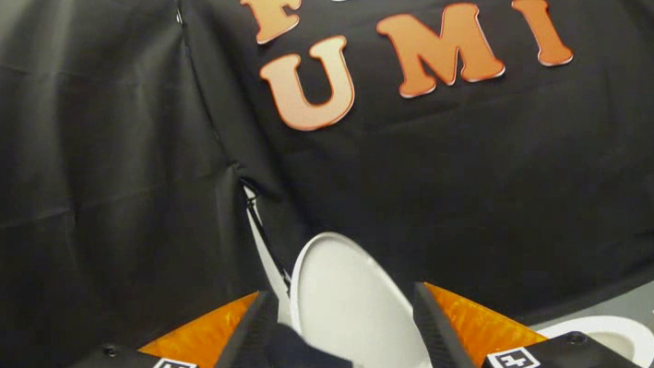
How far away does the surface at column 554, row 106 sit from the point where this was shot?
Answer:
It's about 29 inches away.
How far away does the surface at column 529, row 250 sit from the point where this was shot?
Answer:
It's about 33 inches away.
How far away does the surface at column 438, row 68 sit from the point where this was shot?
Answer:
It's about 32 inches away.
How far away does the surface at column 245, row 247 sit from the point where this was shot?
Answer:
It's about 40 inches away.
